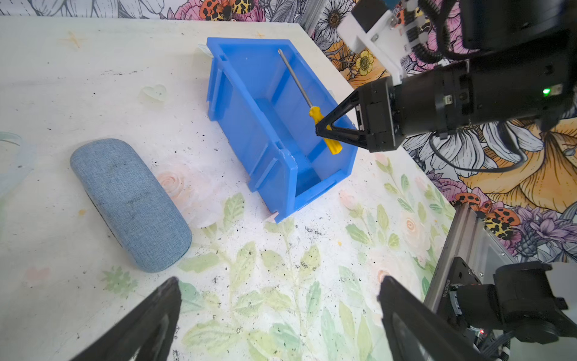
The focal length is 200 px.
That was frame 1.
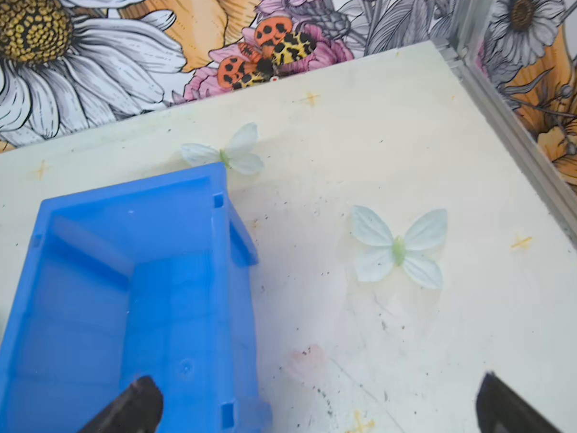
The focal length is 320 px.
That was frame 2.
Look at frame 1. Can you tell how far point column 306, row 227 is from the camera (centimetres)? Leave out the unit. 33.4
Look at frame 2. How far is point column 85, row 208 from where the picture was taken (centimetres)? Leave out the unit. 27.7
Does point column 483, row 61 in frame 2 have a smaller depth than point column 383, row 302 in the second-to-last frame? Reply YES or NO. NO
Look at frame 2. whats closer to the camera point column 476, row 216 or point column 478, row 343 point column 478, row 343
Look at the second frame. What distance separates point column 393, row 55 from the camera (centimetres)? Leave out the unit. 45.8
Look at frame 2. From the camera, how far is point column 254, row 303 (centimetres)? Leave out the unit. 32.6
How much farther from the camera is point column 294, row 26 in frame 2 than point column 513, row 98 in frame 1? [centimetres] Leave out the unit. 28.3
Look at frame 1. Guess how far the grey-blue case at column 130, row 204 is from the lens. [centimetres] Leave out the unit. 20.8
